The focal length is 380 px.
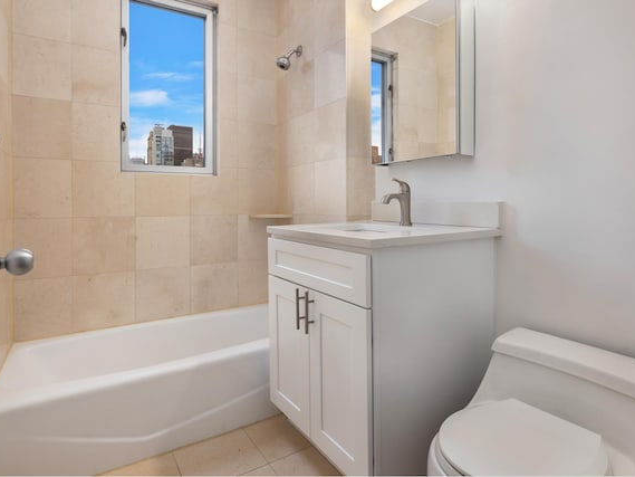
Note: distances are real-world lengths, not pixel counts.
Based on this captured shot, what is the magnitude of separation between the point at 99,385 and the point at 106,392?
37mm

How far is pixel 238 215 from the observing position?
2566mm

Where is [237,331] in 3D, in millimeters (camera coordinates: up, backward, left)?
(-607, -2478, 528)

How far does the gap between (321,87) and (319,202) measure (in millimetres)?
653

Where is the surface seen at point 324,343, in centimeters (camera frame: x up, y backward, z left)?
(-36, -132, -2)

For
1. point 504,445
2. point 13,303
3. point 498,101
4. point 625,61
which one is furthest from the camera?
point 13,303

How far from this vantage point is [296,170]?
97.6 inches

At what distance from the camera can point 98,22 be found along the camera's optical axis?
6.78 ft

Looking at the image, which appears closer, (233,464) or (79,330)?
(233,464)

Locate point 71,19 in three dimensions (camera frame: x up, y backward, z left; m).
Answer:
(1.16, -1.99, 1.30)

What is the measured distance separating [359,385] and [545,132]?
1034mm

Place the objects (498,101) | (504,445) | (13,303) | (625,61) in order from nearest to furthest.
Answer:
1. (504,445)
2. (625,61)
3. (498,101)
4. (13,303)

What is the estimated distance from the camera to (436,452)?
912 millimetres

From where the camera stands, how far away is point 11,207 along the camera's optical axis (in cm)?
187

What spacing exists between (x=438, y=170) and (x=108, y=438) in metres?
1.75

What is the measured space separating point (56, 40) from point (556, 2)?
7.45 ft

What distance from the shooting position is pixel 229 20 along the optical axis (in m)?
2.47

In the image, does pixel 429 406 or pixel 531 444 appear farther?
pixel 429 406

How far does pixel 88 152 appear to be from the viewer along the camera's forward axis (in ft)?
6.78

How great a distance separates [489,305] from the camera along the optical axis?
145 cm

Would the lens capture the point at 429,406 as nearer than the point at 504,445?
No

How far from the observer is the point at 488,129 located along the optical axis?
147 cm

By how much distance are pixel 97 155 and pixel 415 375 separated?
1.99 metres
